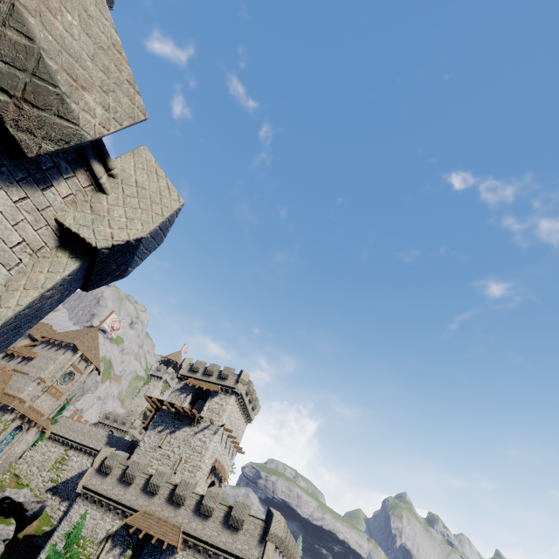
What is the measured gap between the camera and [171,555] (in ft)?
79.0

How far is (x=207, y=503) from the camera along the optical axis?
84.6 feet

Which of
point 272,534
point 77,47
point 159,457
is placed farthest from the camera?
point 159,457

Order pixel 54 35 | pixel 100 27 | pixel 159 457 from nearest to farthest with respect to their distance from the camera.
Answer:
pixel 54 35 → pixel 100 27 → pixel 159 457

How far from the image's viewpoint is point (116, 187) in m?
4.32

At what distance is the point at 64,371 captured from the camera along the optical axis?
125ft

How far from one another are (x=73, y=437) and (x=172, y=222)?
191ft

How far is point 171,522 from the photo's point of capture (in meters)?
25.4

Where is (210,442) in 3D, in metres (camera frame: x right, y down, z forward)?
(-8.90, 20.87, 35.81)

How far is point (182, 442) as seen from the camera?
36.2 m

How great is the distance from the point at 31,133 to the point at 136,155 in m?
1.98

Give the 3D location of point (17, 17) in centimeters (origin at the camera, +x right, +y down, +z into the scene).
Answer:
(-247, -248, 264)

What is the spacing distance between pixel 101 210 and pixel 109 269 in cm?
94

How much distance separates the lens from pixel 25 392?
34625 millimetres

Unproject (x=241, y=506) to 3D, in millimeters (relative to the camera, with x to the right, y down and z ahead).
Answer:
(-3445, 20552, 25344)

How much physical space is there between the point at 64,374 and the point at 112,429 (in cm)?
3708

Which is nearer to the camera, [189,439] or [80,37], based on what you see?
[80,37]

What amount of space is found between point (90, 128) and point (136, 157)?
150 centimetres

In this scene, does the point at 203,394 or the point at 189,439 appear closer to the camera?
the point at 189,439

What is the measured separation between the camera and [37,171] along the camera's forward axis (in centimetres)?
335

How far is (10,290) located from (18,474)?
60.8m

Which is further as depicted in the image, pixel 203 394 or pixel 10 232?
pixel 203 394

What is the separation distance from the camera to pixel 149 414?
75.4 meters
